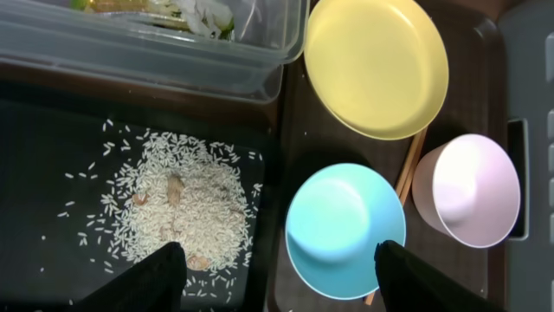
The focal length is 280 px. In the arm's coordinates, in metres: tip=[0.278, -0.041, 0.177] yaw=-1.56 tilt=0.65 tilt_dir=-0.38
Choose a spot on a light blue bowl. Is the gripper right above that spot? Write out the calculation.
Light blue bowl: at (344, 217)
Going straight down, the gripper lands at: (224, 216)
Error right in the image ≈ 0.125 m
Error up in the image ≈ -0.001 m
Image right, in the arm's axes = (cos(yaw), sin(yaw)) = (cos(-1.56), sin(-1.56)) = (0.011, -1.000)
Image up, in the arm's axes = (-sin(yaw), cos(yaw)) = (1.000, 0.011)
Move = error right × image right + error up × image up = 0.125 × (0.011, -1.000) + (-0.001) × (1.000, 0.011) = (0.000, -0.125) m
Target = tip + move = (0.278, -0.041) + (0.000, -0.125) = (0.278, -0.166) m
Length of the move = √(0.000² + (-0.125)²) = 0.125 m
Lined up (within 0.02 m)? 0.125 ≥ 0.02, so no
